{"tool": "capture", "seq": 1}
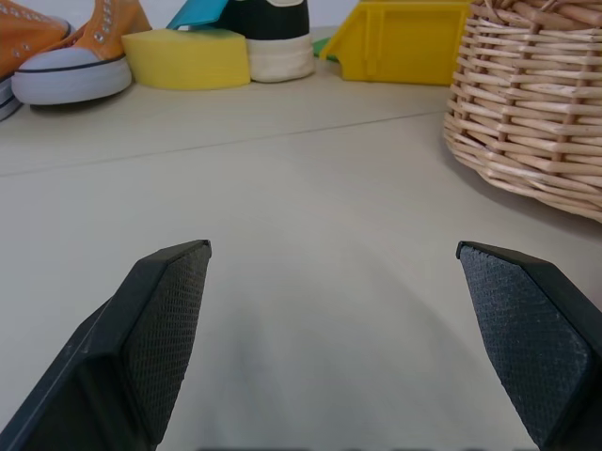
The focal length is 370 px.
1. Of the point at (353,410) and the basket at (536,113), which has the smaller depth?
The point at (353,410)
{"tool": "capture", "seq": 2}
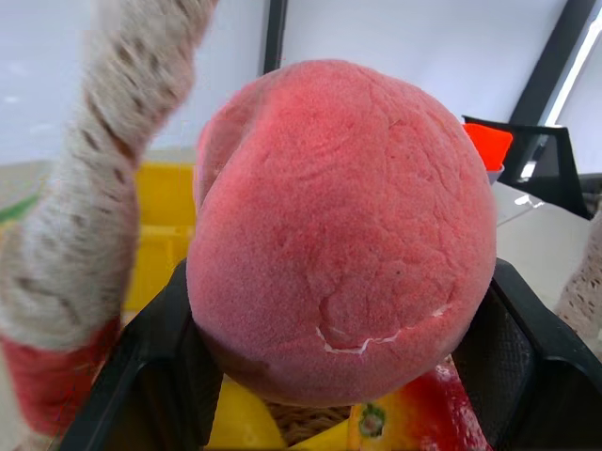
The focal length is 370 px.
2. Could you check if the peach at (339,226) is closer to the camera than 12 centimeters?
Yes
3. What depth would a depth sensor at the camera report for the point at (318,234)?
Around 5.6 centimeters
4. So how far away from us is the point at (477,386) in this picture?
Around 7.2 centimeters
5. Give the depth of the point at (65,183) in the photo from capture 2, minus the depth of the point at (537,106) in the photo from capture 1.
-12.5 centimeters
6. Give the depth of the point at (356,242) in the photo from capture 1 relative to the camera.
Around 19.2 centimeters
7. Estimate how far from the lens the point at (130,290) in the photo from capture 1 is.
Around 6.8 centimeters
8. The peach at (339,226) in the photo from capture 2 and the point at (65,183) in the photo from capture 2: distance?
Around 4.3 centimeters
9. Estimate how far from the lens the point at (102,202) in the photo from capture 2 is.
Around 5.7 centimeters
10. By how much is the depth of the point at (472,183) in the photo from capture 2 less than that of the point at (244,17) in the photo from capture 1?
31.4 centimeters
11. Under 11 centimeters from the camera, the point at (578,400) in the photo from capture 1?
Yes
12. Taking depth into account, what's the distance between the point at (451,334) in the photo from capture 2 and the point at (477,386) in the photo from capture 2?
Around 1.9 centimeters
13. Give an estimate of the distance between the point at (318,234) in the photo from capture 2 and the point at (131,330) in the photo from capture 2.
Around 3.8 centimeters
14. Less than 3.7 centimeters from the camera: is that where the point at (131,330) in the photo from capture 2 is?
No
